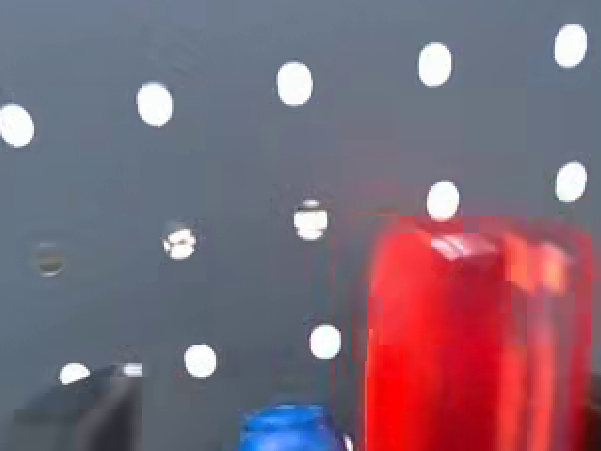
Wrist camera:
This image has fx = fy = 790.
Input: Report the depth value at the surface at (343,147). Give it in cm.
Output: 12.6 cm.
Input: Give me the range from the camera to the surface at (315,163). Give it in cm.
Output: 12.6 cm.
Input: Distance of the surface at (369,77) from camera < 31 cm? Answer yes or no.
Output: Yes.
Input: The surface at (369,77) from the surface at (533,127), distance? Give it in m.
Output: 0.027 m.
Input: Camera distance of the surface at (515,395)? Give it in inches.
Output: 2.8 in.
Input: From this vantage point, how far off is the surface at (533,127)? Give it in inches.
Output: 5.0 in.
